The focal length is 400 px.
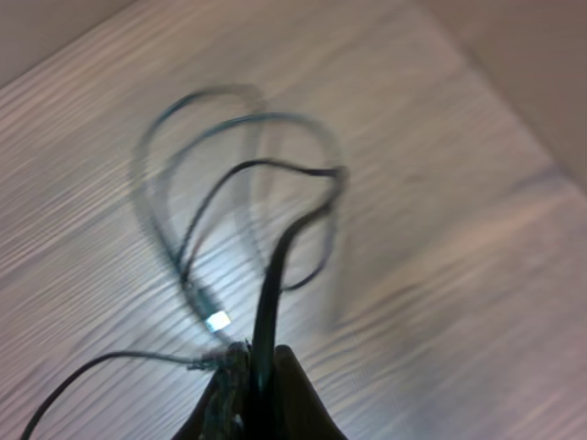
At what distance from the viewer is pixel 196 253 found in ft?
1.194

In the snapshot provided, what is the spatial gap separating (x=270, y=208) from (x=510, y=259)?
0.732 ft

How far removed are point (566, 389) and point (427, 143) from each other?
0.247m

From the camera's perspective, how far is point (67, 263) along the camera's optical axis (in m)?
0.359

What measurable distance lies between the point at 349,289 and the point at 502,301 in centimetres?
13.7

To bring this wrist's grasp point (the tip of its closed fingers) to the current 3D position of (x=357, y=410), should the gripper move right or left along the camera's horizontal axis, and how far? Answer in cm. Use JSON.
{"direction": "right", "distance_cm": 6.1}

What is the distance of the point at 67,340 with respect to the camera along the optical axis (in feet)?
1.146

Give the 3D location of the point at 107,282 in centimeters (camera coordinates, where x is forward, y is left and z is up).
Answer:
(35.8, 17.3, -5.8)

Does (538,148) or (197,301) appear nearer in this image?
(197,301)

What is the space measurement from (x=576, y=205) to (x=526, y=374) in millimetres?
161

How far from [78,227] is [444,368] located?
14.09 inches

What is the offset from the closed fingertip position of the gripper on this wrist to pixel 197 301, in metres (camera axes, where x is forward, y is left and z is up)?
(0.263, 0.082, -0.040)

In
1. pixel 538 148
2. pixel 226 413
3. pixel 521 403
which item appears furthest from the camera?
pixel 538 148

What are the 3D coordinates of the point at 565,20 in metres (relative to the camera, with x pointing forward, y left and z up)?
(0.304, -0.201, 0.148)

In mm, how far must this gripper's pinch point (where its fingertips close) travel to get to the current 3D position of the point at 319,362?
276

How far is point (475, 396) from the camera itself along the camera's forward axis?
35.4 centimetres

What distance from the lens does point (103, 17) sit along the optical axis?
1.283 ft

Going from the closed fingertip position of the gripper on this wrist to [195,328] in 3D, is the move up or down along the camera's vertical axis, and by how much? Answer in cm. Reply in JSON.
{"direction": "down", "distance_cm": 6.3}

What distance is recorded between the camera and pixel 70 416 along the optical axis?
34.0cm

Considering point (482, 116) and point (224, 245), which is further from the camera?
point (482, 116)

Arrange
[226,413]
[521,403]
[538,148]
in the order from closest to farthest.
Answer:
[226,413] → [521,403] → [538,148]

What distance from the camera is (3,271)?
35.6cm

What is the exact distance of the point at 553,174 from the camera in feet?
1.259

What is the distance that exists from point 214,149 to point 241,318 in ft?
0.527

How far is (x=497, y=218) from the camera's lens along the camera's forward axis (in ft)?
1.234

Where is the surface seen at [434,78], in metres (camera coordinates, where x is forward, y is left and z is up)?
(0.394, -0.137, 0.138)

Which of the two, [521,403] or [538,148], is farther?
[538,148]
